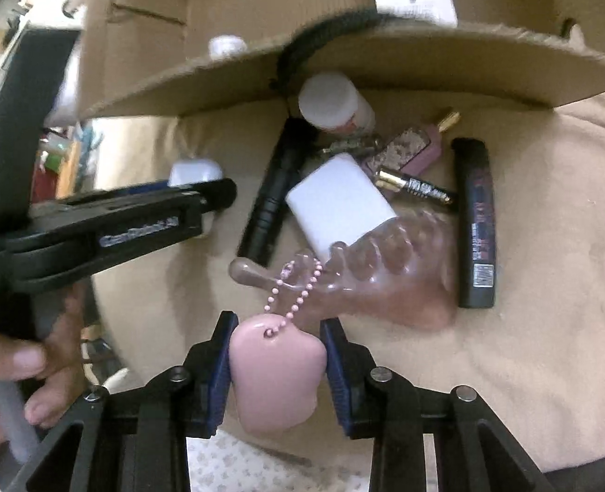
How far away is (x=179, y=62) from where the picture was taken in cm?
19.1

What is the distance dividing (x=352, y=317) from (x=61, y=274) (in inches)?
4.98

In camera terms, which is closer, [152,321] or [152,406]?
[152,406]

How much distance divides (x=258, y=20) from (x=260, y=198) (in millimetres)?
139

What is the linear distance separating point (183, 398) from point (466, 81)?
0.519 feet

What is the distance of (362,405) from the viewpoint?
0.230ft

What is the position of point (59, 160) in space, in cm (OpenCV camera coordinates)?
(-137.5, -49.6, 115.1)

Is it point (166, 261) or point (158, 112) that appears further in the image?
point (166, 261)

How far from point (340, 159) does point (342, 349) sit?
85 mm

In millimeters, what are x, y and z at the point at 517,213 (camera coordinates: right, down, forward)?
(104, -16, 109)

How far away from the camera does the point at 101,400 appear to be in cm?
5.7

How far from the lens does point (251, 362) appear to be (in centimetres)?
9.1

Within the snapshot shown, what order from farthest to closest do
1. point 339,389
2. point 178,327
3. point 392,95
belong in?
point 178,327, point 392,95, point 339,389

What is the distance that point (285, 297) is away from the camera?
0.390 feet

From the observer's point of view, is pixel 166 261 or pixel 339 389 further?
pixel 166 261

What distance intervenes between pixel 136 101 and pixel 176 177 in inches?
2.34

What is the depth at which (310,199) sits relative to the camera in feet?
0.436

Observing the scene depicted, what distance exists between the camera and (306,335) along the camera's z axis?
99mm

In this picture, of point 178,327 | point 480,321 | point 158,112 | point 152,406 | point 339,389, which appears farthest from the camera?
point 178,327

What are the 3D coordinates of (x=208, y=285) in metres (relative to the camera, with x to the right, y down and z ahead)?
(-0.061, 0.026, 0.179)

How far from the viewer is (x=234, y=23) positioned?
0.168m

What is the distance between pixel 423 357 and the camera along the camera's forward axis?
123 mm

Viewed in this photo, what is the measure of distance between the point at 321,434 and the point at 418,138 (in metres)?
0.167
